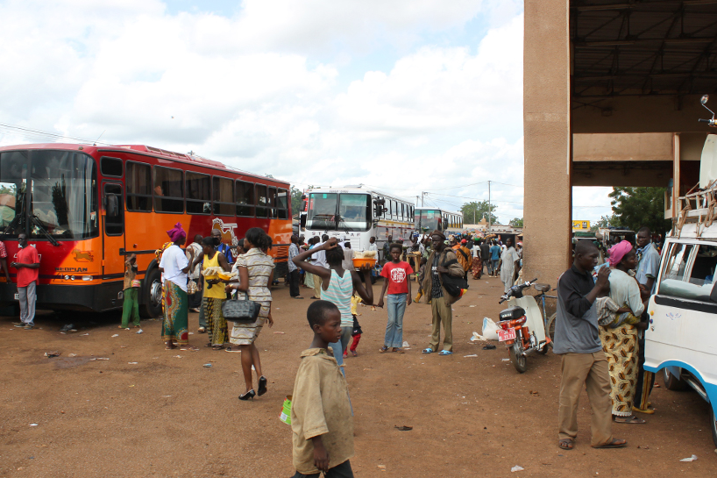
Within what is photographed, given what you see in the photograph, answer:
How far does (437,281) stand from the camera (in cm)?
917

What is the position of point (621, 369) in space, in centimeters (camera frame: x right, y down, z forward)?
(249, 124, 580)

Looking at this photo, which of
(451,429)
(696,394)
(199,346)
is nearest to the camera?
(451,429)

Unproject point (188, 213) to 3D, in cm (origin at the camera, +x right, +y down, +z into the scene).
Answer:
(-387, -57, 1410)

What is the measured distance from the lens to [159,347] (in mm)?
9485

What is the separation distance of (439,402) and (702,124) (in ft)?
63.0

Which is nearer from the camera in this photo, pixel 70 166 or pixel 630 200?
pixel 70 166

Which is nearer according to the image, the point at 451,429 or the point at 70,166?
the point at 451,429

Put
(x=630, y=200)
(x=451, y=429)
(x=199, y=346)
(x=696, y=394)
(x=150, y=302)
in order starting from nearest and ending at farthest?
(x=451, y=429), (x=696, y=394), (x=199, y=346), (x=150, y=302), (x=630, y=200)

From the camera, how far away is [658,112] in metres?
21.2

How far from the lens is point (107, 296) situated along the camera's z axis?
10.9 meters

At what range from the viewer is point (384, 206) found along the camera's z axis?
73.7 ft

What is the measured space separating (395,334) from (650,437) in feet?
14.9

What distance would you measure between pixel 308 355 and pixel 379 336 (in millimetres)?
7757

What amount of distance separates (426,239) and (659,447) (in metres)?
16.6

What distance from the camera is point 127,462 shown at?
15.7 feet

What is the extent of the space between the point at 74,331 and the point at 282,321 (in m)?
3.86

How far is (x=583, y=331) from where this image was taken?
5047 millimetres

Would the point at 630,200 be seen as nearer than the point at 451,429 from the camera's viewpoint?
No

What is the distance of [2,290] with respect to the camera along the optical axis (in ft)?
35.8

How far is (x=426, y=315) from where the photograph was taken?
46.0 feet

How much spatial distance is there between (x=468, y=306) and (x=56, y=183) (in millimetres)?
9762

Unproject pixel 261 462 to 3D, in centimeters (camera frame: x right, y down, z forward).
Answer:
(-76, 176, 481)
